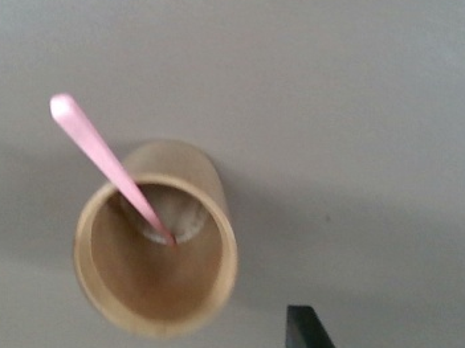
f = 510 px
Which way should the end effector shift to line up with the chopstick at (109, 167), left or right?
Should be left.
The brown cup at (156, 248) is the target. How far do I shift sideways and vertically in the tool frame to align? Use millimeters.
The gripper should go 1 mm to the right and 44 mm down.
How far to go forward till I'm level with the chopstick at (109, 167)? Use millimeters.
Around 47 mm to go.
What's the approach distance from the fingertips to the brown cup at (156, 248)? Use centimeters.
About 18.7 cm, forward only.
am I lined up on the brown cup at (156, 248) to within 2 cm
no
